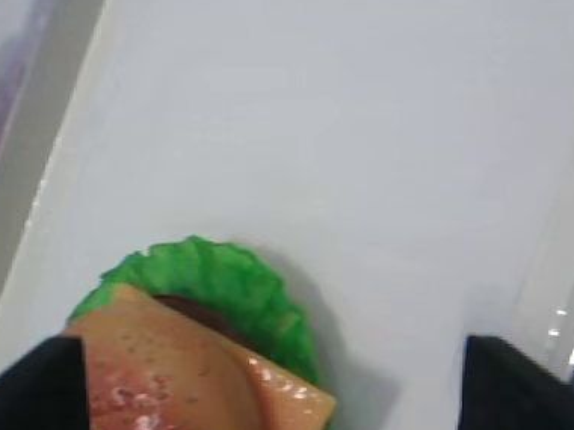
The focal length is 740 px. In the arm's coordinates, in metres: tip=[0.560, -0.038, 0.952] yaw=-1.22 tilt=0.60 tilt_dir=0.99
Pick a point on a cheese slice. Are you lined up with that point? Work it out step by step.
Cheese slice: at (298, 411)
Going straight down, the gripper lands at: (435, 338)
Error right in the image ≈ -0.035 m
Error up in the image ≈ -0.021 m
Image right, in the arm's axes = (cos(yaw), sin(yaw)) = (cos(-1.22), sin(-1.22)) = (0.344, -0.939)
Image up, in the arm's axes = (-sin(yaw), cos(yaw)) = (0.939, 0.344)
Move = error right × image right + error up × image up = -0.035 × (0.344, -0.939) + (-0.021) × (0.939, 0.344) = (-0.032, 0.026) m
Goal = tip + move = (0.560, -0.038) + (-0.032, 0.026) = (0.528, -0.012) m
Length of the move = √((-0.032)² + 0.026²) = 0.041 m
Lined up (within 0.02 m)? 0.041 ≥ 0.02, so no
